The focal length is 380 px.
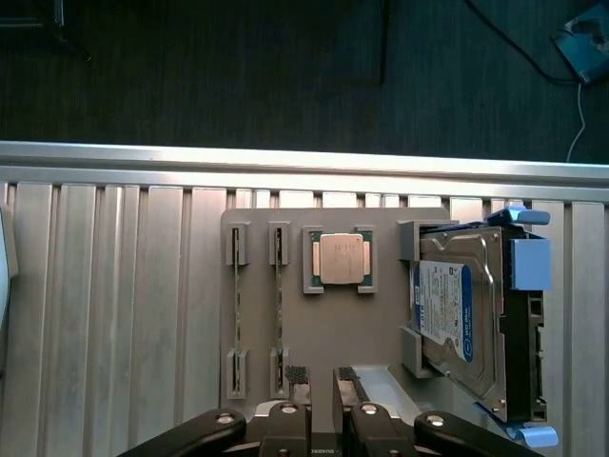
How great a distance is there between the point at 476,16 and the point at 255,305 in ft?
4.584

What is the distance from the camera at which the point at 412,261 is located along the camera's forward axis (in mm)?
323

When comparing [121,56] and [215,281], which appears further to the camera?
[121,56]

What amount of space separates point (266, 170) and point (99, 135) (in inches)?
41.29

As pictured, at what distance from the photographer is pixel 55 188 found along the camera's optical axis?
344mm

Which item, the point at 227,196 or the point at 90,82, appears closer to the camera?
the point at 227,196

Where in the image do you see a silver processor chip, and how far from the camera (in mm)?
(341, 259), 322 mm

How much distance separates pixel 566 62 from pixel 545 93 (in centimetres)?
14.3

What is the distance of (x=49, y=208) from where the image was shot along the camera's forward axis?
1.112 ft

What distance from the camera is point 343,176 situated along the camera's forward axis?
0.351m

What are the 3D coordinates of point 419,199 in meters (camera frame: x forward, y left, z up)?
(0.350, -0.108, 0.031)

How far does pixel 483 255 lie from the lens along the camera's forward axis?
207 mm

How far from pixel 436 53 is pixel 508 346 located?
1300mm

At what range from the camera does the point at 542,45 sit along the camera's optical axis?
4.220 feet

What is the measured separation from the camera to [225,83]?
47.36 inches

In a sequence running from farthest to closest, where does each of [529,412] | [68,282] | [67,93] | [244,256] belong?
[67,93], [68,282], [244,256], [529,412]

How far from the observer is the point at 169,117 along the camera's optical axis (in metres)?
1.184

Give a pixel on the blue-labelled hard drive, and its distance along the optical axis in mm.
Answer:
(461, 305), 232 mm

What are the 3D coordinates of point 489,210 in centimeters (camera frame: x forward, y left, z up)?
(35.6, -17.7, 2.1)
